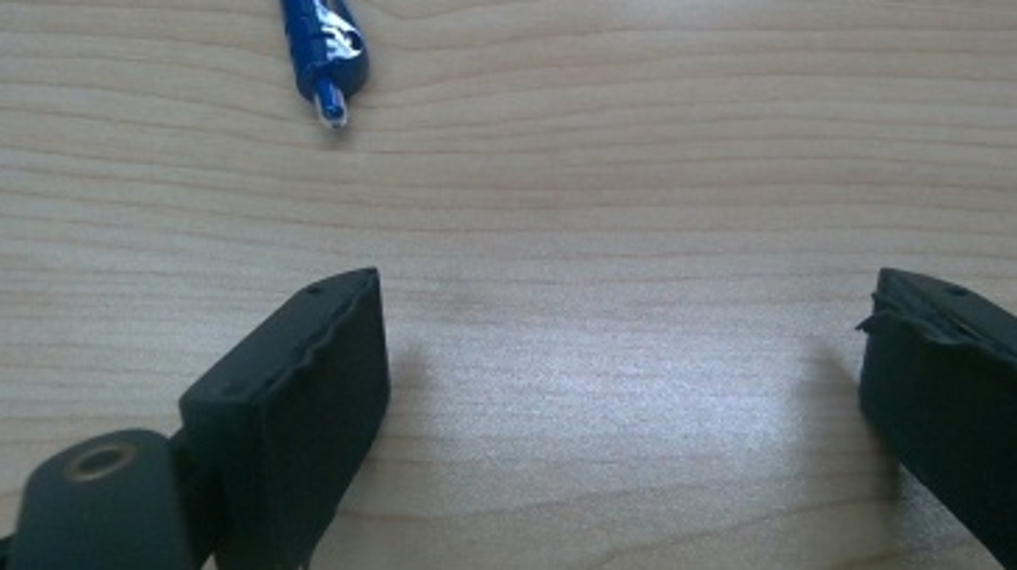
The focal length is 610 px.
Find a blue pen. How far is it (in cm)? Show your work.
Pixel: (328, 48)
Edge pixels: (289, 34), (352, 21)
Span in pixels = sqrt((352 - 289)^2 + (34 - 21)^2) = 64 px
Real span: about 1.4 cm
Depth = focal length * real span / span in pixels = 610 * 1.4 / 64 = 13.3 cm
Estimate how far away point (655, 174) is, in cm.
12.6
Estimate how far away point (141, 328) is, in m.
0.11
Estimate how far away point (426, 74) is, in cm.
14.0
